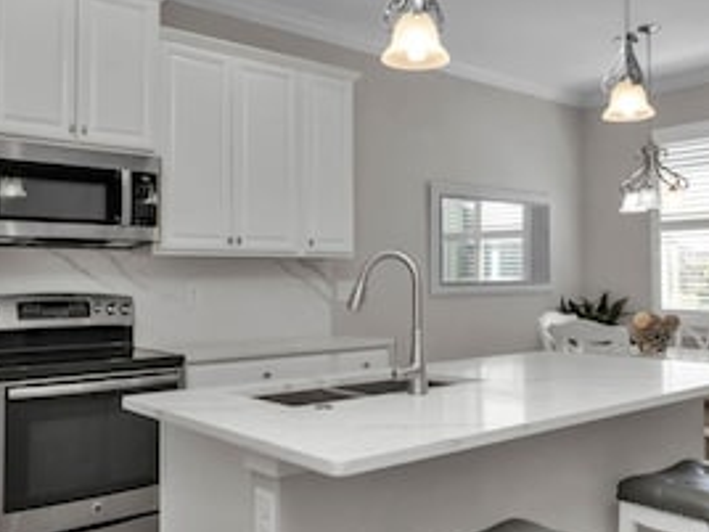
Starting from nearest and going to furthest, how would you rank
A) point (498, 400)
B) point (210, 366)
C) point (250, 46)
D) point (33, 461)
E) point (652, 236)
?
point (498, 400)
point (33, 461)
point (210, 366)
point (250, 46)
point (652, 236)

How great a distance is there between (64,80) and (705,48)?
3884 mm

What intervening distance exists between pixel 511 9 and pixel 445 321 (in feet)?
6.75

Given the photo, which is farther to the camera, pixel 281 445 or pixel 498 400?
pixel 498 400

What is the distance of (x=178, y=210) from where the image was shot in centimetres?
354

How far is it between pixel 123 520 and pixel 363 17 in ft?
9.56

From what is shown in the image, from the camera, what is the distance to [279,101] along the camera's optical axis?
3.87m

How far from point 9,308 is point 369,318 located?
2.03 m

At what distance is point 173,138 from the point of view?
3526 mm

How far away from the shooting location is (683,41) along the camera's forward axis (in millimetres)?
4598

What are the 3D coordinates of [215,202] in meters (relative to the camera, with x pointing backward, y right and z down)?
(-3.66, -0.65, -0.31)

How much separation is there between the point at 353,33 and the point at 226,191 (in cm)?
147

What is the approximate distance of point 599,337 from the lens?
388 centimetres

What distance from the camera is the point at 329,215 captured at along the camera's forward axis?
4.07 metres

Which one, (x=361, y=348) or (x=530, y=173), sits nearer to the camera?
(x=361, y=348)

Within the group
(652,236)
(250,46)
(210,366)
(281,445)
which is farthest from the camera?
(652,236)

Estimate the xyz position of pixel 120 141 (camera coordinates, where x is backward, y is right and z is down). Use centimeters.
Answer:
(-333, -100, -54)

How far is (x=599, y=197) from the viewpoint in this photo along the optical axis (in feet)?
19.5

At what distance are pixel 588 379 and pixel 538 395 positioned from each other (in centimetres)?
39

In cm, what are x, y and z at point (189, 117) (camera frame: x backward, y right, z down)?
(-357, -76, -69)

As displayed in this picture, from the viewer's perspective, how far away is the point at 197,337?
389 centimetres

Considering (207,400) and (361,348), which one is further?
(361,348)

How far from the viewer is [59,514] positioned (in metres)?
2.91
